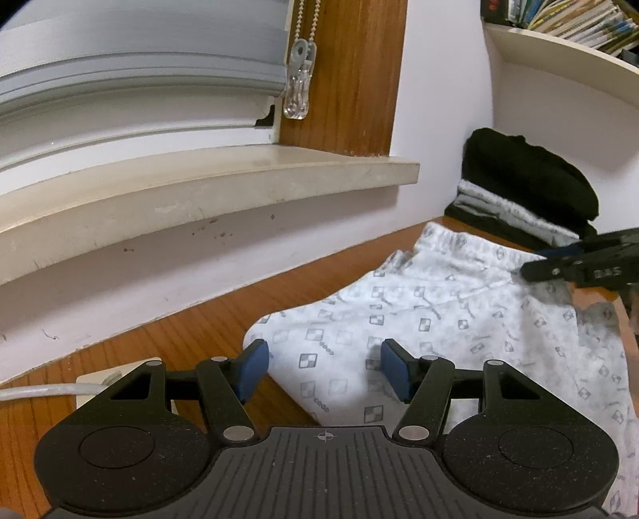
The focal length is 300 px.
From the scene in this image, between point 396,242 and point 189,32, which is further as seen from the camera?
point 396,242

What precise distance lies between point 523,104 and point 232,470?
0.909 metres

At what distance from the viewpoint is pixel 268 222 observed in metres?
0.256

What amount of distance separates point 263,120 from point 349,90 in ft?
0.351

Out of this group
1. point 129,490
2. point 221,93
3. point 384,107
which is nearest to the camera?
point 129,490

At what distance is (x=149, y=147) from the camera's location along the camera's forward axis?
0.740 ft

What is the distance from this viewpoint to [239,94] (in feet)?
0.867

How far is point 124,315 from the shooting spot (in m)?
0.182

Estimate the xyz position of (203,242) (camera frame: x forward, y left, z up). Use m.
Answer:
(0.216, 0.093, 0.024)

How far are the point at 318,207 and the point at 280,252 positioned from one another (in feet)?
0.198

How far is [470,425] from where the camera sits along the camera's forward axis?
0.060 m

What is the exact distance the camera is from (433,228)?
28.1 cm

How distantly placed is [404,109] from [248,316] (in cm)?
31.1

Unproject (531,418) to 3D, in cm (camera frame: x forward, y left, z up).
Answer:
(5.7, -5.2, -3.7)

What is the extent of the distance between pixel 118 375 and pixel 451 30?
62.0 centimetres

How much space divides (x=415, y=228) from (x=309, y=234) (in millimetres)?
223

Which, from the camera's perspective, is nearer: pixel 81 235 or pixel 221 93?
pixel 81 235

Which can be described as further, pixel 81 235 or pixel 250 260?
pixel 250 260

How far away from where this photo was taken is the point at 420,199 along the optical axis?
1.517ft

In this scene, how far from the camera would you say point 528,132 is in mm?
603

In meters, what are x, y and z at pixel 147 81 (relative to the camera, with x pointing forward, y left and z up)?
(0.173, 0.145, 0.156)

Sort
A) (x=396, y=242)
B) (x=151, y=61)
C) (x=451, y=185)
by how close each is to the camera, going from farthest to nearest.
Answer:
(x=451, y=185) > (x=396, y=242) > (x=151, y=61)

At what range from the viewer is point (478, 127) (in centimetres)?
56.0
